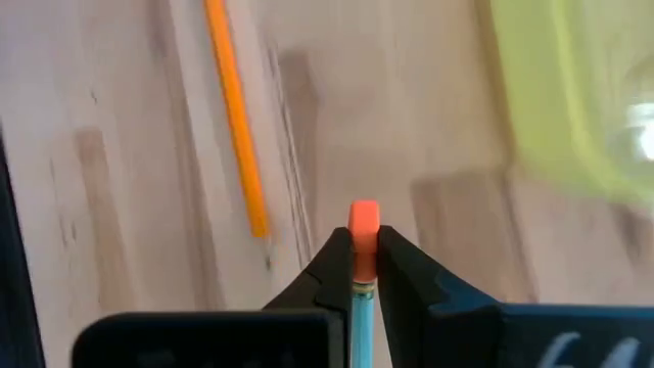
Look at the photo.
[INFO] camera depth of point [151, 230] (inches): 6.1
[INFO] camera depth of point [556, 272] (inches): 5.3
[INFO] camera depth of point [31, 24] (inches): 6.3
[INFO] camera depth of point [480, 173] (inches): 5.4
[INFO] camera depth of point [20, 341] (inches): 6.5
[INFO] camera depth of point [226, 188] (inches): 5.9
